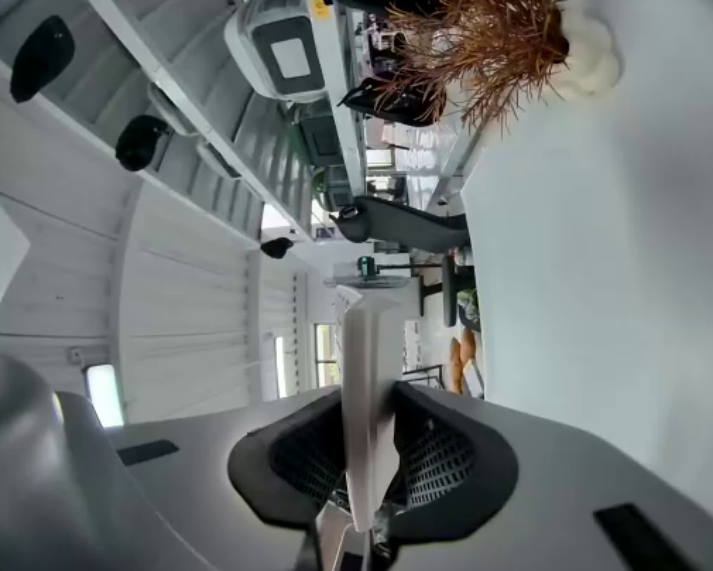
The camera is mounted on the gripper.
[request] Looking at this photo, would you say the surface at (x=549, y=256) is nearer to the camera than the surface at (x=445, y=233)?
A) No
B) Yes
[reply] B
[request] Looking at this photo, would you say the surface at (x=439, y=348) is nearer to the camera than the surface at (x=247, y=119)?
A) No
B) Yes
[reply] A
[request] Looking at this photo, would you say the surface at (x=541, y=413) is nearer to the camera than the surface at (x=475, y=345)?
A) No
B) Yes
[reply] B
[request] What's the distance from my viewpoint to the surface at (x=472, y=225)?
A) 0.82 m
B) 1.32 m
C) 0.51 m
D) 0.31 m
[reply] C
[request] Now find how far the surface at (x=247, y=119) is from the surface at (x=541, y=413).
A) 0.68 m
B) 2.29 m
C) 1.25 m
D) 4.19 m
[reply] C
[request] Not the pixel distance, the real one: how far is the surface at (x=549, y=256) from the surface at (x=472, y=225)?
A) 0.20 m
B) 0.29 m
[reply] B
